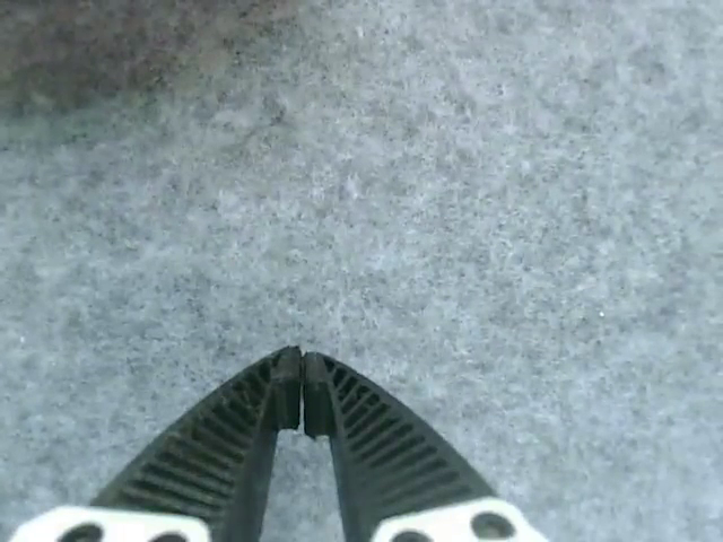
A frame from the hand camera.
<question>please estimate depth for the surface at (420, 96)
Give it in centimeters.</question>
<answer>Around 15.7 cm.</answer>
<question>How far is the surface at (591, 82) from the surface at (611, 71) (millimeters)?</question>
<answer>Close to 7 mm.</answer>
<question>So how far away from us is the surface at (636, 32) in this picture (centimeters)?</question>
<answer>Depth: 15.9 cm.</answer>
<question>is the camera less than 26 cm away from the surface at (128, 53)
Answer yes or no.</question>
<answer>yes</answer>
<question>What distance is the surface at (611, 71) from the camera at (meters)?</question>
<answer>It's 0.157 m away.</answer>
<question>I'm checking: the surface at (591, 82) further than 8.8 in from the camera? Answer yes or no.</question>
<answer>no</answer>
